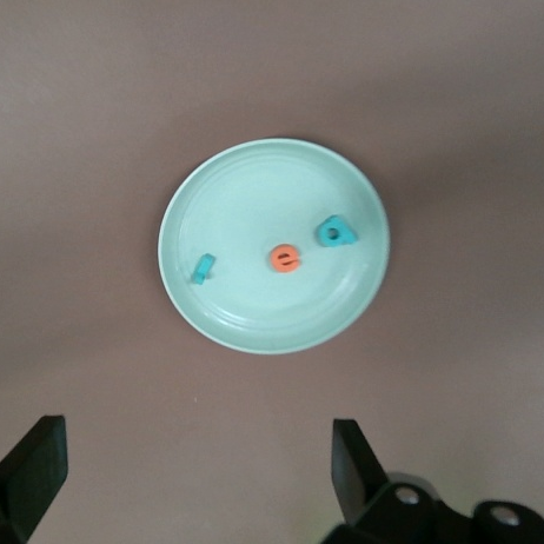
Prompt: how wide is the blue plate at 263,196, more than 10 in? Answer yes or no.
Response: No.

